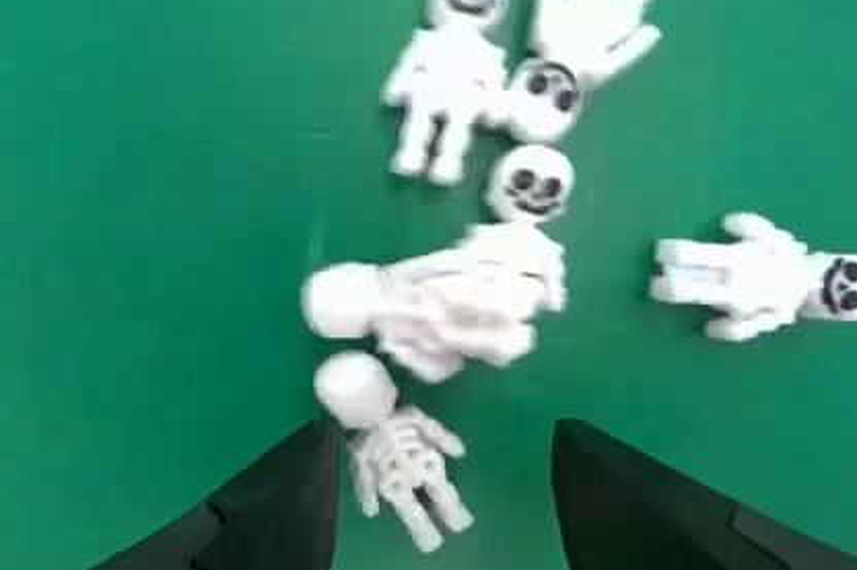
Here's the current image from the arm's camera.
In the picture from the camera on the wrist, what's the up/down difference between the tiny white skeleton located at (771, 280) and the gripper's direction line? -> 0.026 metres up
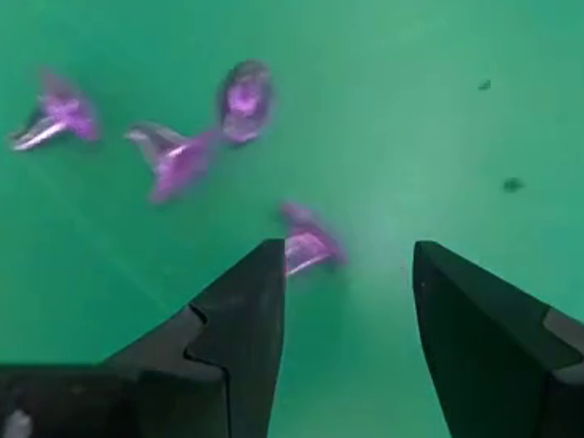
In the picture from the camera on the wrist, what's the up/down difference between the purple hat-shaped trinket located at (245, 90) and the gripper's direction line? -> 0.025 metres up
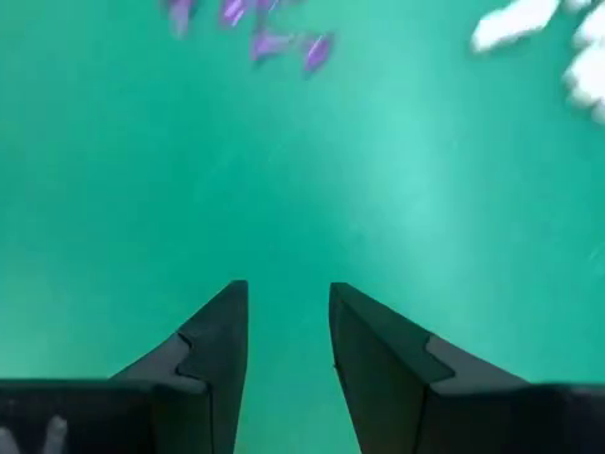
In the picture from the camera on the wrist, what's the up/down difference between the small purple trinket located at (319, 43) and the gripper's direction line? -> 0.073 metres up
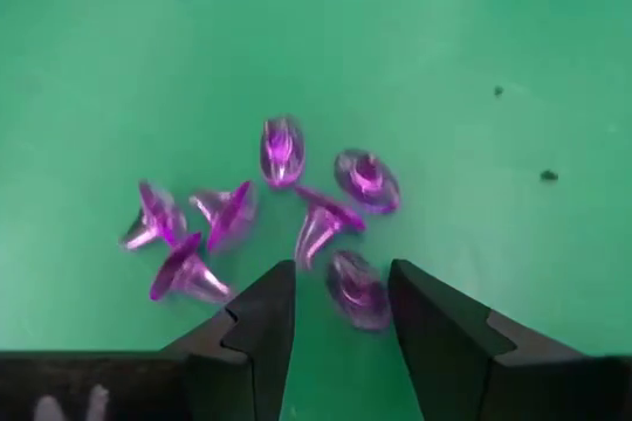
In the picture from the camera on the wrist, what's the up/down difference between the small translucent purple trinket located at (364, 176) and the gripper's direction line? -> 0.025 metres up
